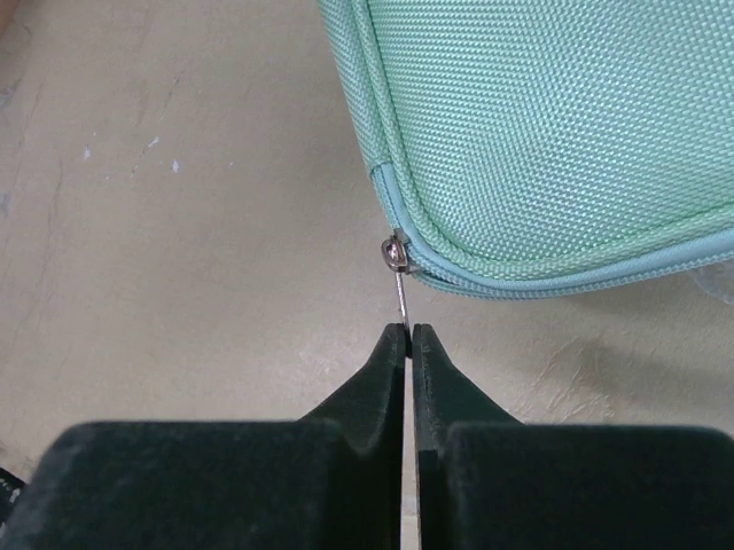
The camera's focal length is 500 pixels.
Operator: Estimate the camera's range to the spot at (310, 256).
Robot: 25.3 cm
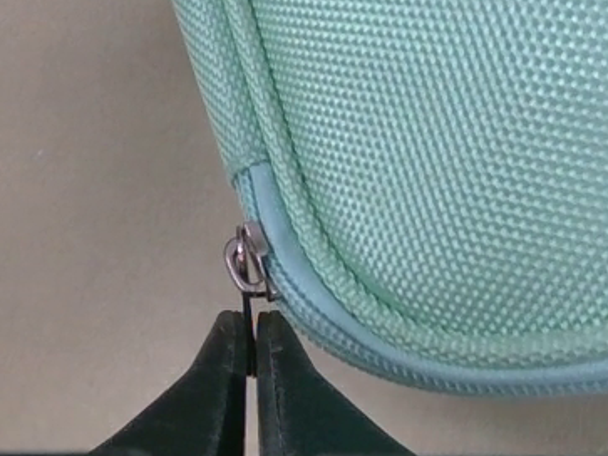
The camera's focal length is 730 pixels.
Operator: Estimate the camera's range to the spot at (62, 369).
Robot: 23.8 cm
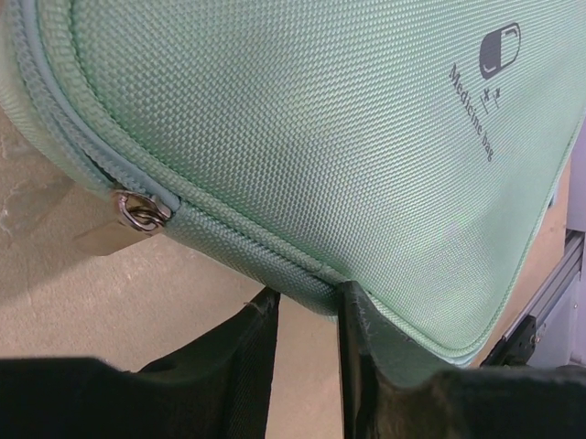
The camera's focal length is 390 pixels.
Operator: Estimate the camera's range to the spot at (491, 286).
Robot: 20.4 cm
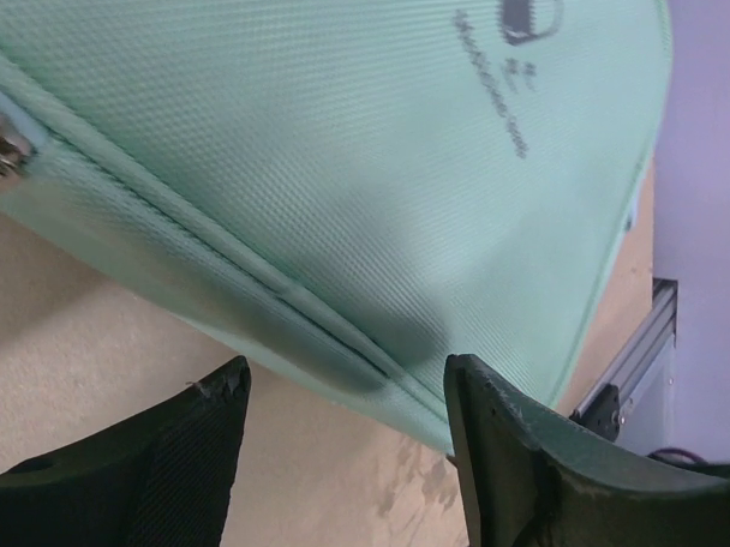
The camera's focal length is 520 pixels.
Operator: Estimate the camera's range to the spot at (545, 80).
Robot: 18.1 cm
